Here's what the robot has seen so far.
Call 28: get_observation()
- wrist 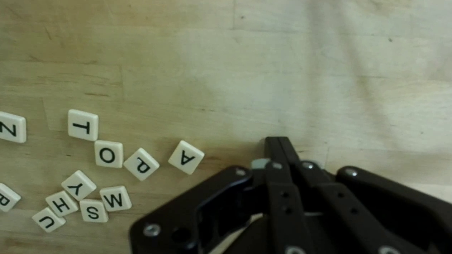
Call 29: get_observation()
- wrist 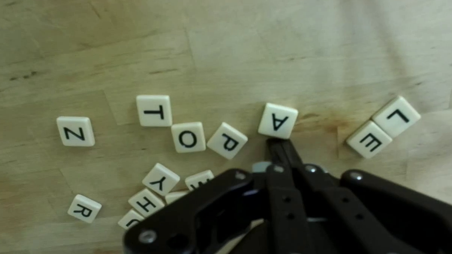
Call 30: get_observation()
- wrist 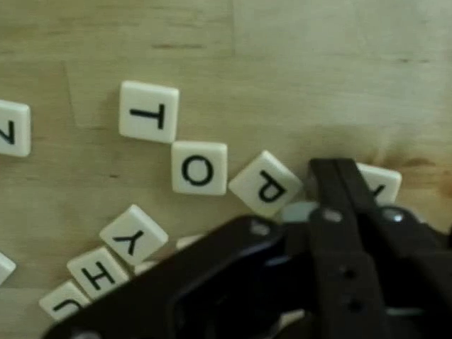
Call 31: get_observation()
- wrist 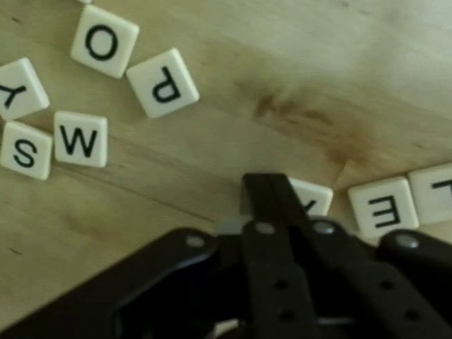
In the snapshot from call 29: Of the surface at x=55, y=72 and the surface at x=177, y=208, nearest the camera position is the surface at x=177, y=208.
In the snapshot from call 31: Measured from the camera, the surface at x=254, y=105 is 16.6 centimetres away.
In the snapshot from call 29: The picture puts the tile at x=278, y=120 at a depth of 16.0 centimetres.
